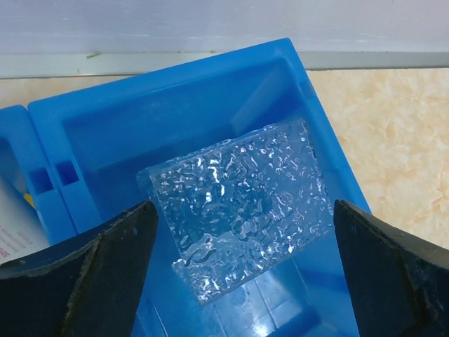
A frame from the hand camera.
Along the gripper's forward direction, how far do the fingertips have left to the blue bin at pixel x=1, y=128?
roughly 17 mm
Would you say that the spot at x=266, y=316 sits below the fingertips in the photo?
yes
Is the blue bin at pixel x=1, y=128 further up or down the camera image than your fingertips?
up
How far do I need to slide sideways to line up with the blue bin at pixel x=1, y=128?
left by 108 mm
